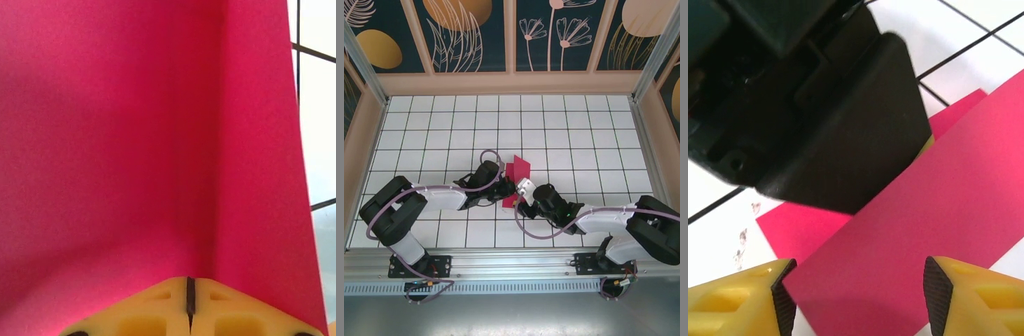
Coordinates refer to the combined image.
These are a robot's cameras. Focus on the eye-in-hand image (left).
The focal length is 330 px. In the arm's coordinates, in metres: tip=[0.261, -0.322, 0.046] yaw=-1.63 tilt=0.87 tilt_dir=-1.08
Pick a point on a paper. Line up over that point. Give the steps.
Paper: pixel (129, 121)
Where the gripper would land: (122, 267)
Offset right in the picture ≈ 0.004 m
Offset up in the picture ≈ 0.051 m
Picture right, in the arm's axes = (cos(yaw), sin(yaw)) = (cos(-1.63), sin(-1.63)) = (-0.059, -0.998)
Picture up, in the arm's axes = (-sin(yaw), cos(yaw)) = (0.998, -0.059)
Move = offset right × picture right + offset up × picture up = 0.004 × (-0.059, -0.998) + 0.051 × (0.998, -0.059) = (0.051, -0.007) m
New position = tip + move = (0.261, -0.322) + (0.051, -0.007) = (0.312, -0.329) m
Length of the move = √(0.051² + (-0.007)²) = 0.051 m
Lined up already (within 0.02 m)? 0.051 ≥ 0.02, so no
